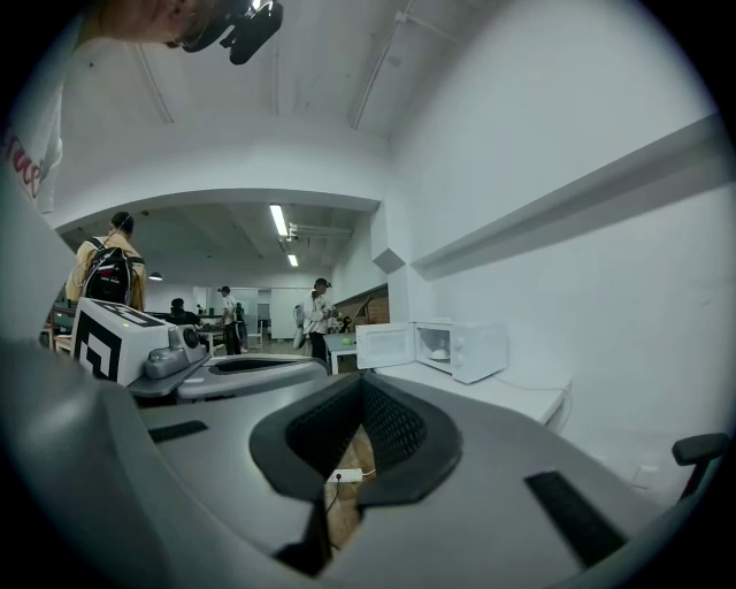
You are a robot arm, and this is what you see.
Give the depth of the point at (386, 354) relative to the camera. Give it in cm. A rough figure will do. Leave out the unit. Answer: 98
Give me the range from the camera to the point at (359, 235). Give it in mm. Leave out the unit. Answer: 3149
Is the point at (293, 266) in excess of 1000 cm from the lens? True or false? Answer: False.
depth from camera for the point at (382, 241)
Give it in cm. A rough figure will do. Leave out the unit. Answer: 155
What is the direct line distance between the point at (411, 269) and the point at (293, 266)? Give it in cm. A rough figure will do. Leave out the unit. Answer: 451
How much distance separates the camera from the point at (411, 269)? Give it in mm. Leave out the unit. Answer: 1446
